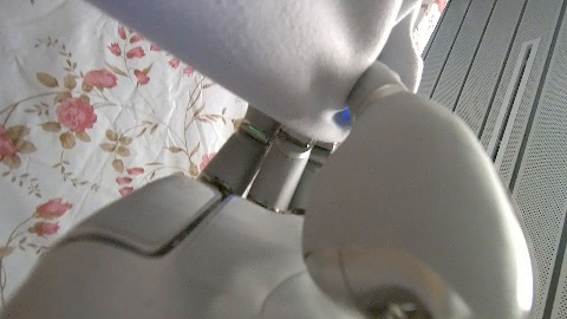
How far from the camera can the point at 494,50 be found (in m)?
1.436

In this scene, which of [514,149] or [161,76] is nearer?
[161,76]

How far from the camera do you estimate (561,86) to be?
3.444 feet

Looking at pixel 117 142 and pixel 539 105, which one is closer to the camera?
pixel 117 142

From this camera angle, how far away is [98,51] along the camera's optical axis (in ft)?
1.559

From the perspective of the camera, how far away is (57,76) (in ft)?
1.499

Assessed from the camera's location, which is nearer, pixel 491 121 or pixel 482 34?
pixel 491 121

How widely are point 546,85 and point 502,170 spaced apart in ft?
1.512

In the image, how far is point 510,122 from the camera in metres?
1.152

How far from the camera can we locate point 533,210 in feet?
3.013

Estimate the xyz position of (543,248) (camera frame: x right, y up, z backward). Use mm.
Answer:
(948, -301, -843)

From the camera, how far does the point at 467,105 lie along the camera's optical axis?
4.587 ft

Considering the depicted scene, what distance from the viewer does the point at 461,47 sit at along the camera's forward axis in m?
1.660

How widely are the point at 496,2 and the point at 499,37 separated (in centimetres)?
34.5

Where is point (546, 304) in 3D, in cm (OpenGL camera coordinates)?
(87.7, -44.8, -77.3)

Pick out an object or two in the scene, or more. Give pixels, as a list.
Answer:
- cloth [230,18]

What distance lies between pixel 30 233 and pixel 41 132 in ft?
0.478

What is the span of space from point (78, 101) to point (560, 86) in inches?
67.82
